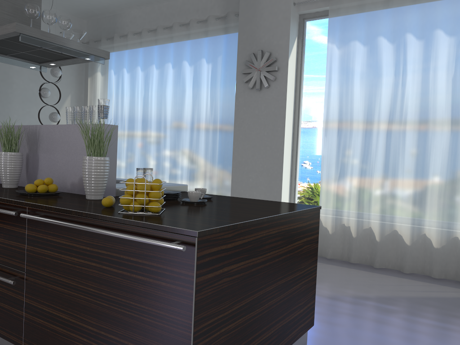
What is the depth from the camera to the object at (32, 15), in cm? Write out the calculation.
Edges: (25, 6), (32, 26)
Actual span across the line of sight: about 17.3 cm
Span in pixels = sqrt((32 - 25)^2 + (26 - 6)^2) = 21 px
Focal length: about 400 px
Distance = focal length * actual span / span in pixels = 400 * 17.3 / 21 = 329.5 cm
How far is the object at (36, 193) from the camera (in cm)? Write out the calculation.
Edges: (15, 191), (60, 193)
Actual span across the line of sight: about 27.4 cm
Span in pixels = sqrt((60 - 15)^2 + (193 - 191)^2) = 45 px
Distance = focal length * actual span / span in pixels = 400 * 27.4 / 45 = 243.6 cm
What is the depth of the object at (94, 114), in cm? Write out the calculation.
Edges: (93, 105), (93, 123)
Actual span across the line of sight: about 11.5 cm
Span in pixels = 123 - 105 = 18 px
Distance = focal length * actual span / span in pixels = 400 * 11.5 / 18 = 255.6 cm
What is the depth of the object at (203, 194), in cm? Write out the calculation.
Edges: (197, 187), (208, 199)
Actual span across the line of sight: about 10.6 cm
Span in pixels = sqrt((208 - 197)^2 + (199 - 187)^2) = 16 px
Distance = focal length * actual span / span in pixels = 400 * 10.6 / 16 = 265.0 cm
